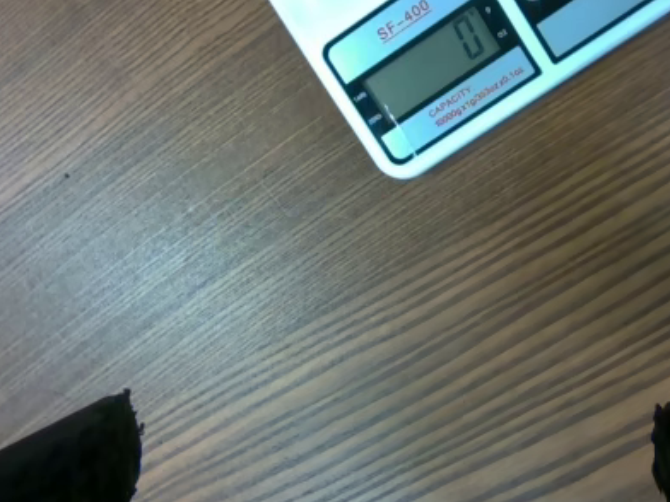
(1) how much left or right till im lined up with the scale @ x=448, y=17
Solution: Right 15 mm
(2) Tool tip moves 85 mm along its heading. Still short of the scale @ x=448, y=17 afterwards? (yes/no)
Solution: Yes
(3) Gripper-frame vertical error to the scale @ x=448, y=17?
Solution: Up 53 mm
